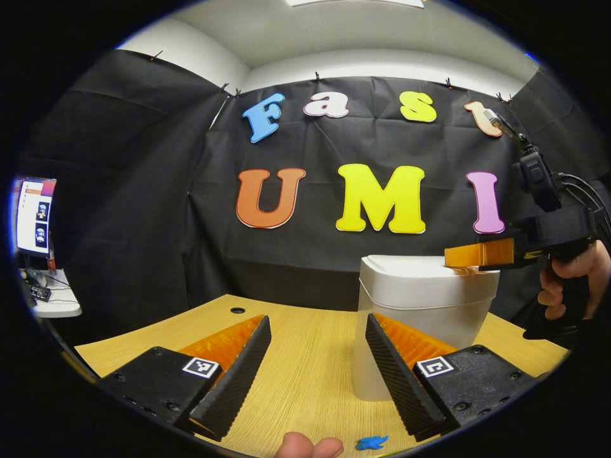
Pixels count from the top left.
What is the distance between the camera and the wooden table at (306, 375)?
Roughly 12.5 inches from the viewpoint.
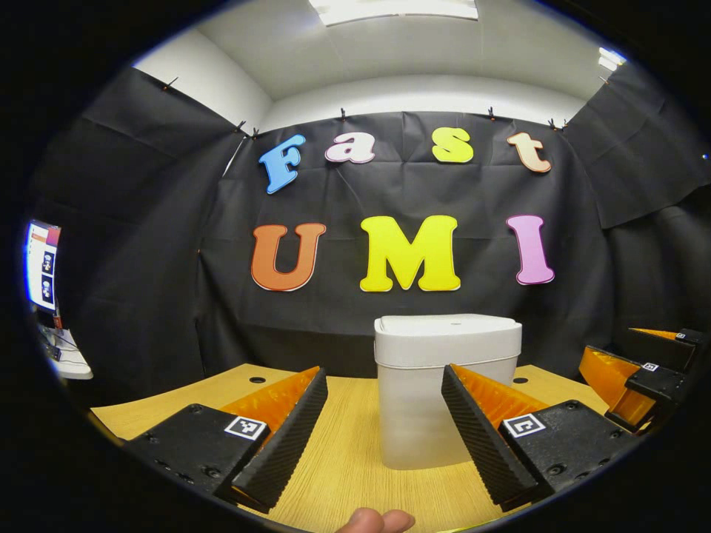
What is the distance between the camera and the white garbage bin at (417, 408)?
Roughly 8.9 inches from the viewpoint.
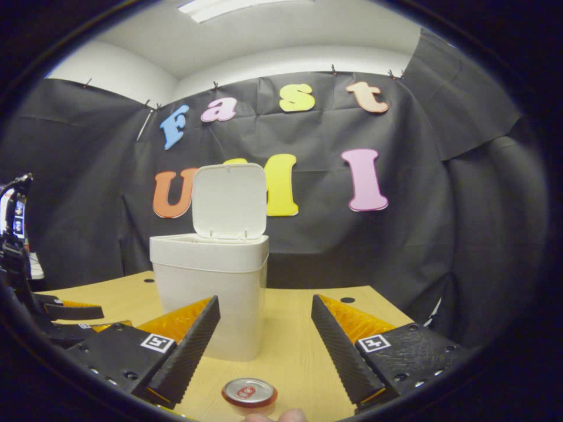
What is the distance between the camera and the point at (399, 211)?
Roughly 26.5 inches from the viewpoint.
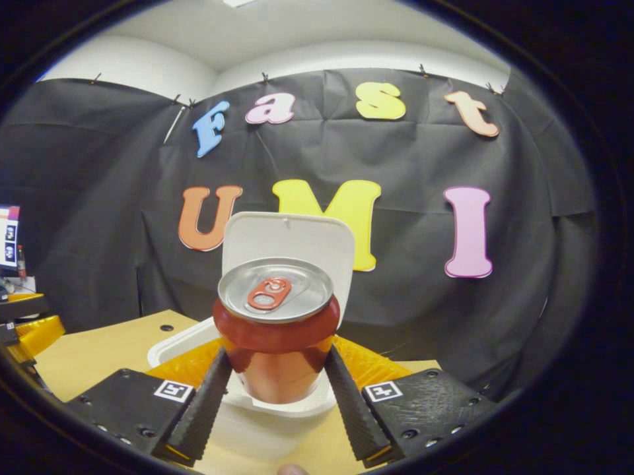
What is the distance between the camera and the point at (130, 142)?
Roughly 27.5 inches from the viewpoint.
